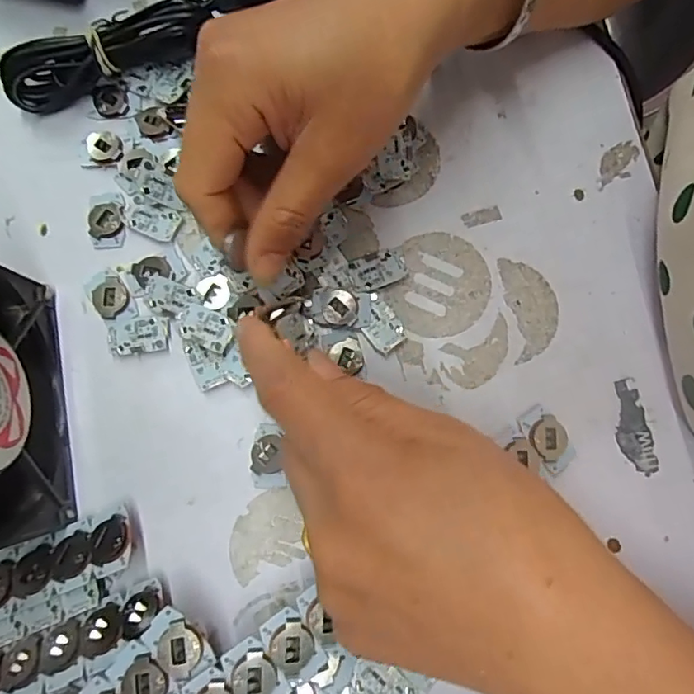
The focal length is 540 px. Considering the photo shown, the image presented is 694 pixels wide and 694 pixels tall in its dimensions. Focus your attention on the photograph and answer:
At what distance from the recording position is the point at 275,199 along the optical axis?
0.207 meters

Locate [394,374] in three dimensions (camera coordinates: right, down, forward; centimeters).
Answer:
(2.4, 1.3, 26.9)

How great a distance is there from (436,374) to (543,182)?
0.118 metres

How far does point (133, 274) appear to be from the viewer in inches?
10.91

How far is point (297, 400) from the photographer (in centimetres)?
17.0

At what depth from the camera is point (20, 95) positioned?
281mm

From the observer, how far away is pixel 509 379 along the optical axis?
0.874 feet

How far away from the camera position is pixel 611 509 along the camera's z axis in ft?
0.838

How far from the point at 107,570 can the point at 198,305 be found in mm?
125

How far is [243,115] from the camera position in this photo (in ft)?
0.599

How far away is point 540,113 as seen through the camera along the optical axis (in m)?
0.288

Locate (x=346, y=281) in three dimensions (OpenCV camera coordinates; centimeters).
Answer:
(0.0, -3.3, 27.0)

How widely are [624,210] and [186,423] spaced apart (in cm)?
24.9

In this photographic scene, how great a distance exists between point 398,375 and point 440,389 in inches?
0.87

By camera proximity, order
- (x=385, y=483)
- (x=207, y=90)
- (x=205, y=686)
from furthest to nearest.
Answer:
(x=205, y=686)
(x=207, y=90)
(x=385, y=483)

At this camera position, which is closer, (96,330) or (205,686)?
(205,686)

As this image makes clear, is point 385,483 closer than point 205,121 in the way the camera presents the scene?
Yes

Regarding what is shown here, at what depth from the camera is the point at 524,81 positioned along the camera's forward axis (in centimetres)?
28.9

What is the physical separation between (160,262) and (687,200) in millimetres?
243

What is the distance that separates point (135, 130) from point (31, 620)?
0.246 meters

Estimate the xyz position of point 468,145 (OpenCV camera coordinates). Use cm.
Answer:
(6.5, -10.8, 28.7)

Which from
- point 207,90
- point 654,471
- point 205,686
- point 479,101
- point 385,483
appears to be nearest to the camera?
point 385,483

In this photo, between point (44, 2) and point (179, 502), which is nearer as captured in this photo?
point (179, 502)
